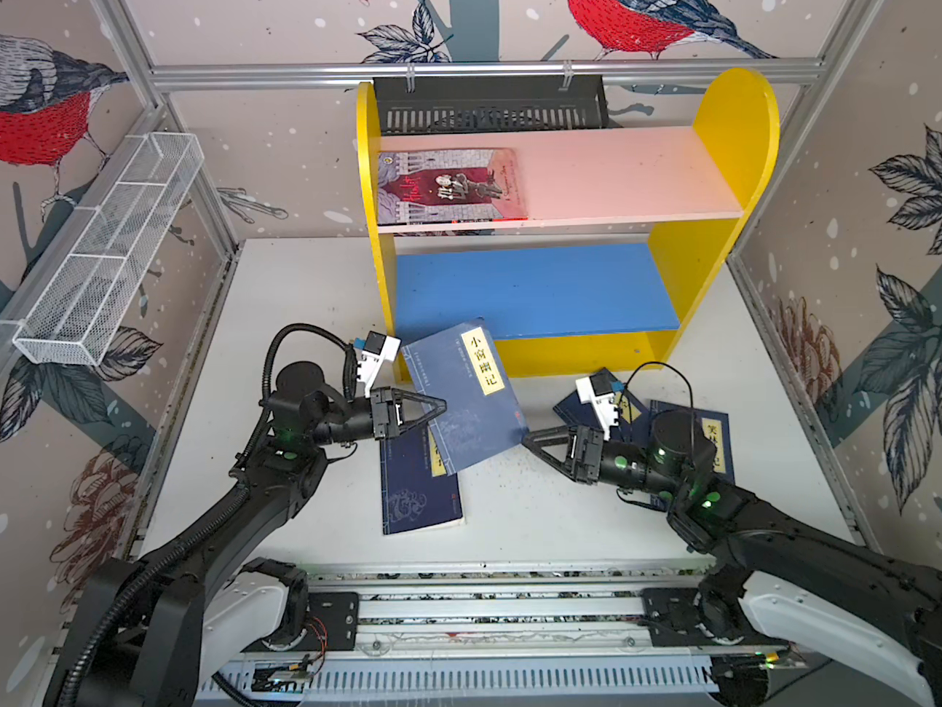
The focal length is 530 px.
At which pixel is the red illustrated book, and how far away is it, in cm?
(415, 187), 71.7 cm
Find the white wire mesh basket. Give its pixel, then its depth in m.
(132, 207), 0.854 m
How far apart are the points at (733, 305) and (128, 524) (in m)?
1.21
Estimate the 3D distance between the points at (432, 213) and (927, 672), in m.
0.64
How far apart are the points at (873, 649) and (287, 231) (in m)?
1.18
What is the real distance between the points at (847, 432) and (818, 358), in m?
0.14
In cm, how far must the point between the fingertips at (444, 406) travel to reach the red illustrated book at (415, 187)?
30.4
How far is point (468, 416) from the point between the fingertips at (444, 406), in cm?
3.6
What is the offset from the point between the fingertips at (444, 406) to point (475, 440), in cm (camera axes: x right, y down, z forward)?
4.3, 4.3, -1.1
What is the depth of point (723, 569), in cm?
67.3
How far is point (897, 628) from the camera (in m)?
0.45
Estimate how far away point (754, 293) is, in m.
1.19
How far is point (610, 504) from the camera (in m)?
0.85
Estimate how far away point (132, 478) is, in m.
0.92
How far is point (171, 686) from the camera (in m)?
0.41
